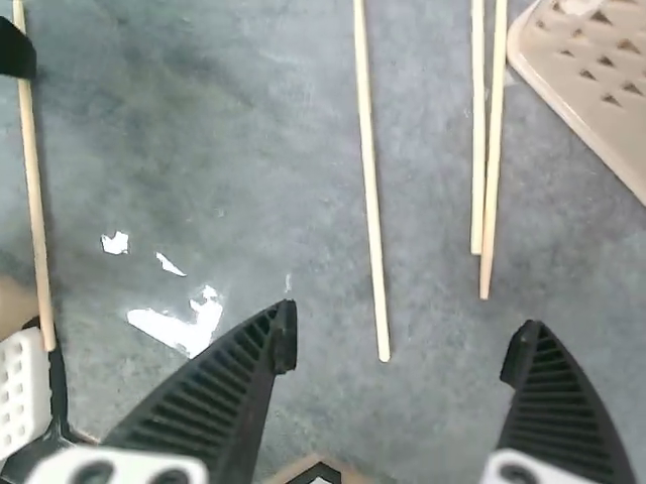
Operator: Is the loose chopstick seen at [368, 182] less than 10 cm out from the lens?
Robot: No
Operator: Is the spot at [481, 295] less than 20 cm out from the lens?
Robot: No
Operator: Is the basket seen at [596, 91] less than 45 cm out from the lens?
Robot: Yes
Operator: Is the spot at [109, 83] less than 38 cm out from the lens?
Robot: Yes
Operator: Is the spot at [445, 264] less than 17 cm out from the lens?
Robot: No
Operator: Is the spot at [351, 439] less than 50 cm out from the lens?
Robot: Yes
